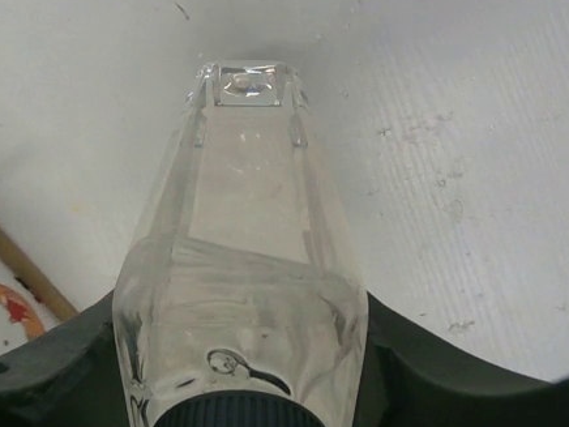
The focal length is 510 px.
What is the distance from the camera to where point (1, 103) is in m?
0.329

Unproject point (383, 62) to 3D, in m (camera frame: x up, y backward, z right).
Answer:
(0.088, -0.301, 0.057)

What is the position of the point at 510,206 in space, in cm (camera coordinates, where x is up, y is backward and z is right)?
(0.4, -31.0, 13.4)

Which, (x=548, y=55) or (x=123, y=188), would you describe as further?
(x=123, y=188)

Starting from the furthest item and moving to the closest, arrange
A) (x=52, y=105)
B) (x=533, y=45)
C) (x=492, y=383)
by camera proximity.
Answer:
(x=52, y=105)
(x=533, y=45)
(x=492, y=383)

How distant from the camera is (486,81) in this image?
11.71 inches

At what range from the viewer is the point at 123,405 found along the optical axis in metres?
0.095

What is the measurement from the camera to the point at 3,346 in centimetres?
27.6

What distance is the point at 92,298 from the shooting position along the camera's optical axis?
35.3 centimetres

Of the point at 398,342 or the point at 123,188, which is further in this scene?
the point at 123,188

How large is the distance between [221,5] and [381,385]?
274 millimetres

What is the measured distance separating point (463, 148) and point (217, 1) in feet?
0.559

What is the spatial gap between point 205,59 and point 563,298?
0.262 m

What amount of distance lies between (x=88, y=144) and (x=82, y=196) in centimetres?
3.6

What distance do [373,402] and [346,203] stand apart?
0.781 feet

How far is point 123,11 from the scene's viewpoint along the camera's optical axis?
1.013 ft

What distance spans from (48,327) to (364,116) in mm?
247

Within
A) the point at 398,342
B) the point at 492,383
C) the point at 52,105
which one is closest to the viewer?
the point at 492,383

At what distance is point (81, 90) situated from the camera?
32.2 centimetres

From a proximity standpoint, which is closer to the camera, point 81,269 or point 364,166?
point 364,166

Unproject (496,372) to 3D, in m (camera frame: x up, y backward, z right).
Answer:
(-0.024, -0.079, 0.032)

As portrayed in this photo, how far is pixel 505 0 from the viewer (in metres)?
0.287

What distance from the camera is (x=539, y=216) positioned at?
310 millimetres
